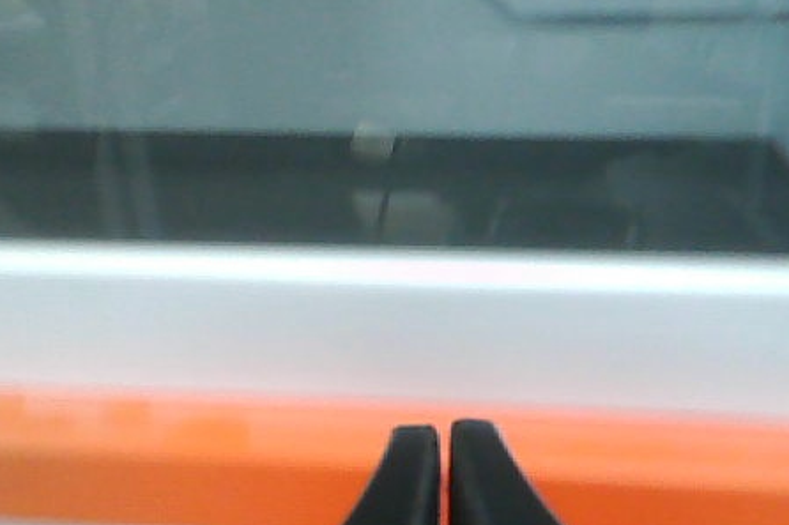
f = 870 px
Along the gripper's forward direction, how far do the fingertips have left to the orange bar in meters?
~0.038 metres
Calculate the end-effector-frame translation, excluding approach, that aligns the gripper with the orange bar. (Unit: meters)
right by 0.055 metres / down by 0.029 metres
